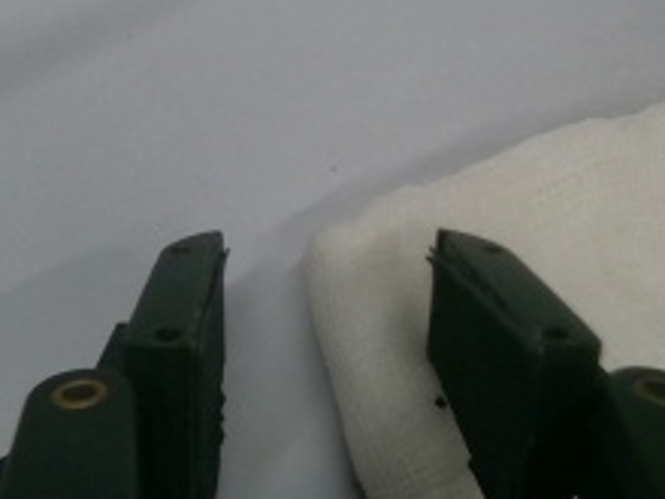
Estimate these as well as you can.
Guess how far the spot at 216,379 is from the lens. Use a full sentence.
The spot at 216,379 lies at roughly 8.6 cm from the camera.
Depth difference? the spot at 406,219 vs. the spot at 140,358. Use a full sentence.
The additional distance from the camera to the spot at 406,219, beyond the spot at 140,358, is 4.5 cm.
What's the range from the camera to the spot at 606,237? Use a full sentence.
Relative to the camera, the spot at 606,237 sits at a depth of 12.8 cm.
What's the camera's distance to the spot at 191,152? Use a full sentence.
The spot at 191,152 has a depth from the camera of 13.1 cm.
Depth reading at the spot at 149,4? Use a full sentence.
In this image, the depth of the spot at 149,4 is roughly 14.5 cm.
